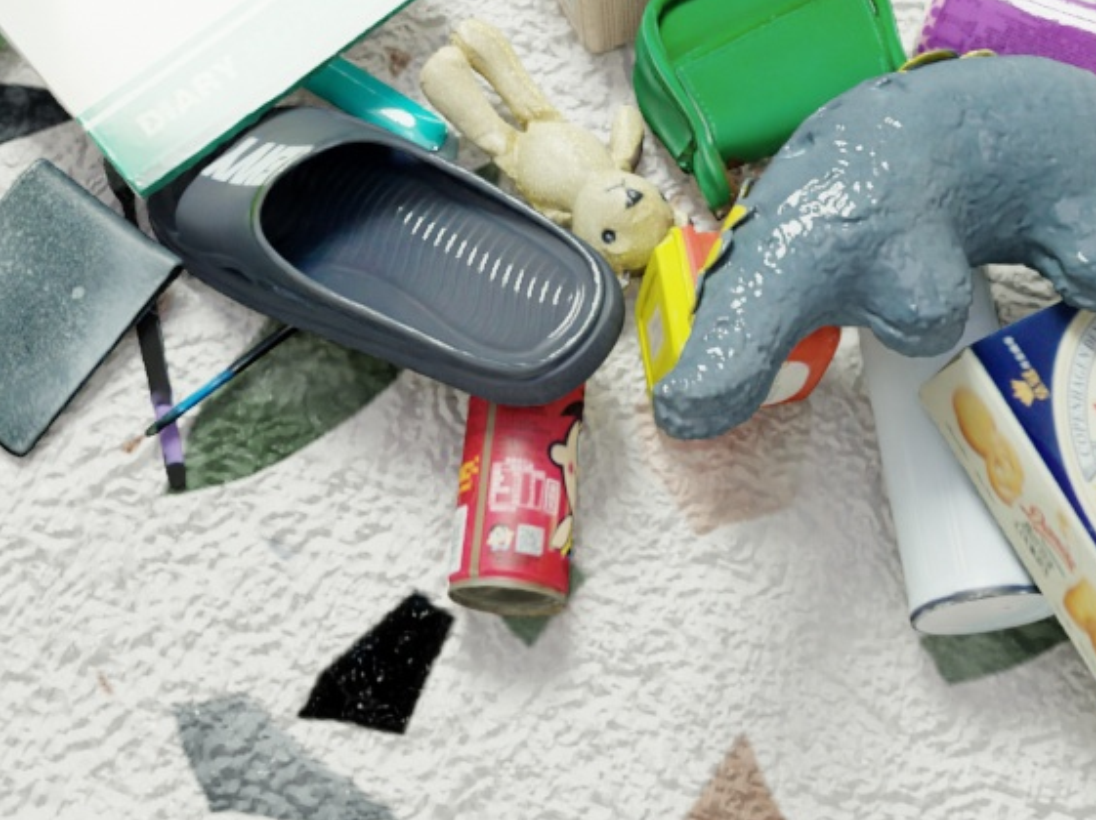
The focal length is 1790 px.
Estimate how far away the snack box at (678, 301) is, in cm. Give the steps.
Opposite edges: (635, 328), (841, 328)
Physical size ≈ 9.4 cm
Size in the image = 841 − 635 = 206 px
Depth = focal length × physical size / size in the image = 1790 × 9.4 / 206 = 81.7 cm
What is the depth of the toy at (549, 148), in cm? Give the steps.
Opposite edges: (438, 48), (672, 228)
Physical size ≈ 14.5 cm
Size in the image = √((672 − 438)² + (228 − 48)²) = 295 px
Depth = focal length × physical size / size in the image = 1790 × 14.5 / 295 = 88.0 cm
